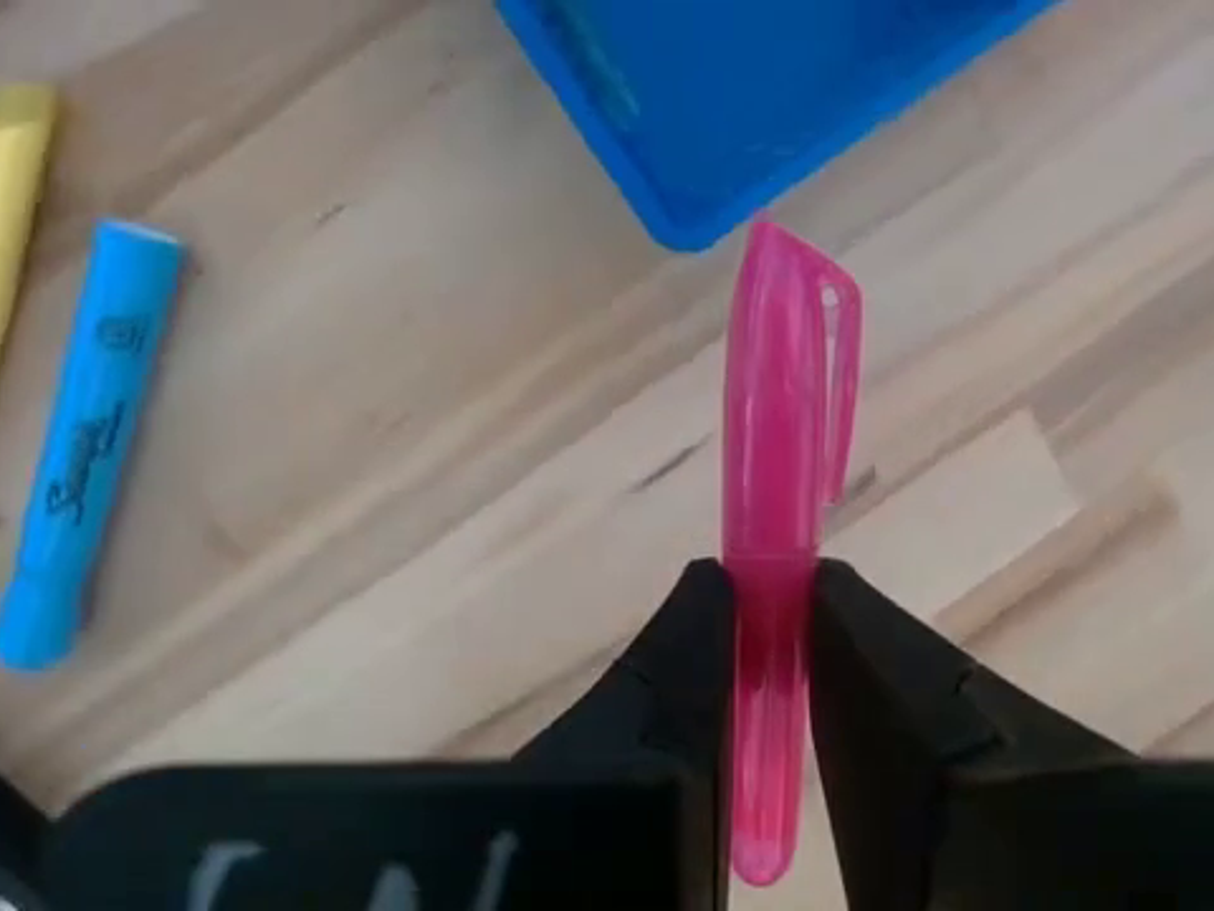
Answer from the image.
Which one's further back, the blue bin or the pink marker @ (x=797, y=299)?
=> blue bin
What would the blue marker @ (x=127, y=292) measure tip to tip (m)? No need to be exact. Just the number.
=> 0.12
